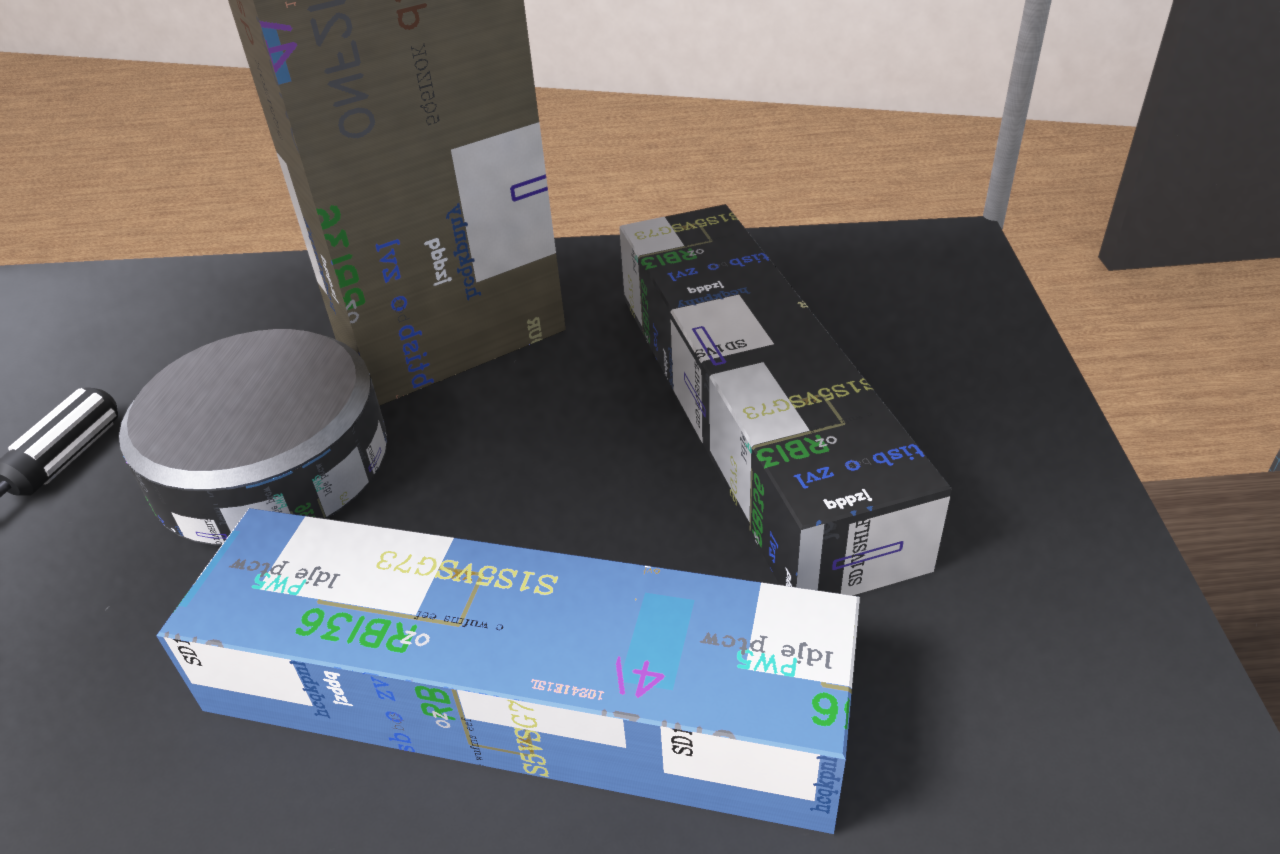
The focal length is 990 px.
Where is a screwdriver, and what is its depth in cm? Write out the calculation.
Position in the image: (56, 441)
Edge pixels: (36, 424), (69, 463)
Span in pixels = √((69 − 36)² + (463 − 424)²) = 51 px
Actual span ≈ 1.8 cm
Distance = focal length × actual span ÷ span in pixels = 990 × 1.8 ÷ 51 = 34.9 cm
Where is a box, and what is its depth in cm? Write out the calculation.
Position in the image: (529, 662)
Edge pixels: (176, 608), (848, 715)
Span in pixels = √((848 − 176)² + (715 − 608)²) = 680 px
Actual span ≈ 18.0 cm
Distance = focal length × actual span ÷ span in pixels = 990 × 18.0 ÷ 680 = 26.2 cm
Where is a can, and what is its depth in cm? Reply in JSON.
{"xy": [254, 432], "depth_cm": 32.7}
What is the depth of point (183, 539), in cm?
34.0
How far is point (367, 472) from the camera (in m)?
0.348
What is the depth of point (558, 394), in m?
0.389
